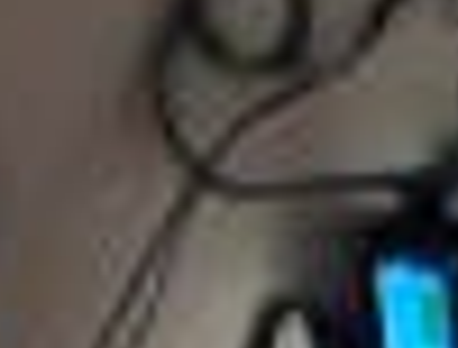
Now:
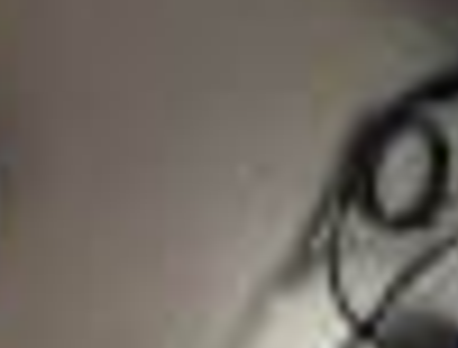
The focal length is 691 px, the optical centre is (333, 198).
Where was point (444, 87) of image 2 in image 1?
out of view
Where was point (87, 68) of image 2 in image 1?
out of view
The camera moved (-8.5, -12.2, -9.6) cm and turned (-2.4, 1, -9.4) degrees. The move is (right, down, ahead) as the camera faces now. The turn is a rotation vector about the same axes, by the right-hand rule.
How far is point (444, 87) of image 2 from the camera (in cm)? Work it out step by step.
In image 1: out of view, so can't triangulate
Depth ≈ 49.8 cm
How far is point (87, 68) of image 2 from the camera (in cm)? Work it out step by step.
In image 1: out of view, so can't triangulate
Depth ≈ 36.4 cm
